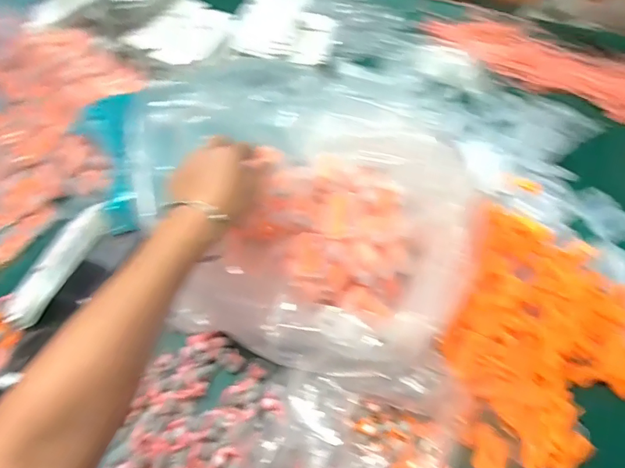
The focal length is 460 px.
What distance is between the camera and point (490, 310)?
51.5 centimetres

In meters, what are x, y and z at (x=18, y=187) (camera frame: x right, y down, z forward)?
(-0.408, -0.065, 0.638)

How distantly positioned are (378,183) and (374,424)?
0.260 meters

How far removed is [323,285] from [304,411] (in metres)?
0.124

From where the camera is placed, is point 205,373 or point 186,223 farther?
point 205,373

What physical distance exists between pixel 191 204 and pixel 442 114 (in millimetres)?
500

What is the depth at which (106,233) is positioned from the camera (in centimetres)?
58.5

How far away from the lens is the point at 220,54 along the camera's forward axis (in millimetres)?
770

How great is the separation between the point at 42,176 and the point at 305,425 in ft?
1.696

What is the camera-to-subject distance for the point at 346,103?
562mm

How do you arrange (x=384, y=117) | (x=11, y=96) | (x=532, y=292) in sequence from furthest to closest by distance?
1. (x=11, y=96)
2. (x=384, y=117)
3. (x=532, y=292)

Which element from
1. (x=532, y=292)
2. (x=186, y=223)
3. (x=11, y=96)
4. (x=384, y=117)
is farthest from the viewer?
(x=11, y=96)

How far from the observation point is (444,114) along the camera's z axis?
0.736 meters

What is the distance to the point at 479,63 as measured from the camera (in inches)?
35.18

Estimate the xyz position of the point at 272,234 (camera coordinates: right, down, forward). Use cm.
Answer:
(-4.4, 0.1, 50.4)

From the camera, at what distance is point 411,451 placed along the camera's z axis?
46.9 centimetres

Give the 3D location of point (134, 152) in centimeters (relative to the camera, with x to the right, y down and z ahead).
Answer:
(-18.8, -8.7, 48.5)

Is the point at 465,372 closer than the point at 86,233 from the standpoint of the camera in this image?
Yes

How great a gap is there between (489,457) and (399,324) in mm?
164

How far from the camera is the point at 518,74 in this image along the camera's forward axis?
0.878 m

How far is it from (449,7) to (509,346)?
886 millimetres

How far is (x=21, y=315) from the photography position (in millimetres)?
557
